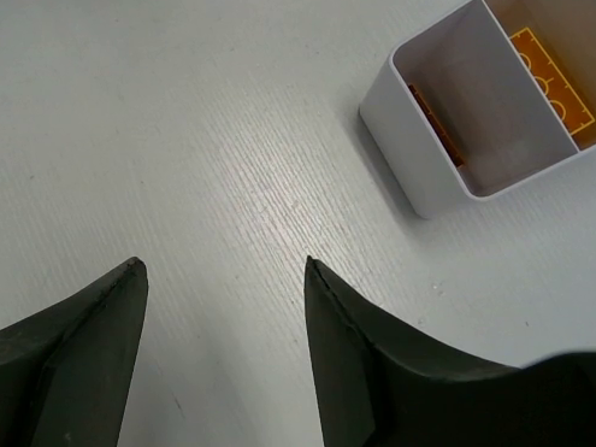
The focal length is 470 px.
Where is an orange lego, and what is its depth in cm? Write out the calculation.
Position in the image: (566, 103)
Opposite edges: (519, 31), (584, 128)
Apparent size = √((584 - 519)² + (128 - 31)²) = 117 px
Physical size ≈ 6.4 cm
Distance from the camera = focal length × physical size / apparent size = 470 × 6.4 / 117 = 25.7 cm
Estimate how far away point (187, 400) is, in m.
0.286
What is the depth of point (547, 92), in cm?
25.6
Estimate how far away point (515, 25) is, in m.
0.273
